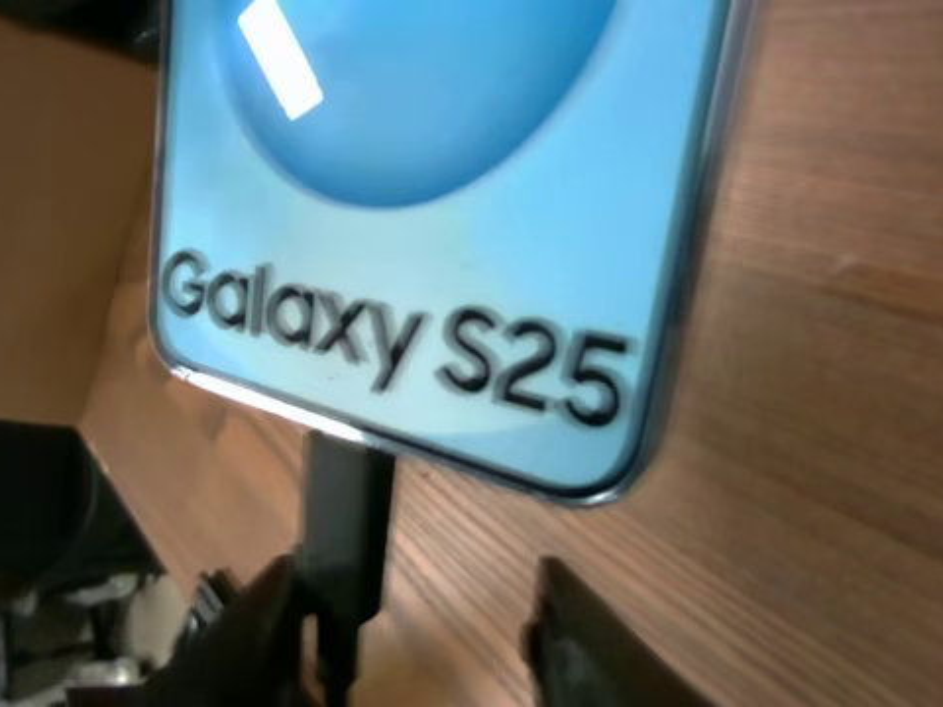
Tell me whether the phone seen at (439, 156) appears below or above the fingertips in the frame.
Above.

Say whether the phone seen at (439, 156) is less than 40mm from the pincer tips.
Nope.

